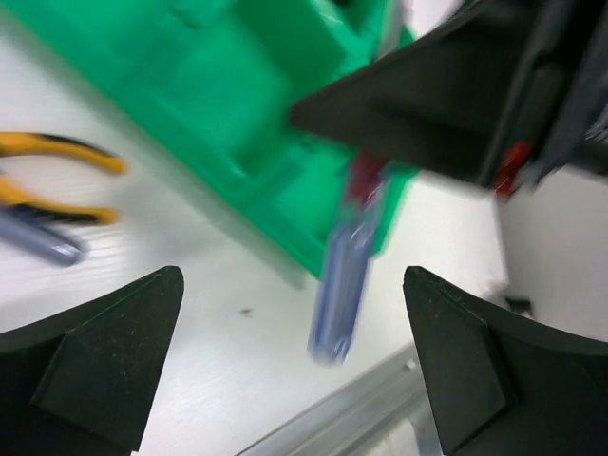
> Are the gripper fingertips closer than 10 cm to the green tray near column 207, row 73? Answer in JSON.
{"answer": false}
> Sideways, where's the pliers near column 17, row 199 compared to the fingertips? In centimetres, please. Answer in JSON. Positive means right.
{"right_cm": -17.4}
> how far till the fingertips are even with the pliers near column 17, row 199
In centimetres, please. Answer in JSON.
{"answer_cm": 7.9}
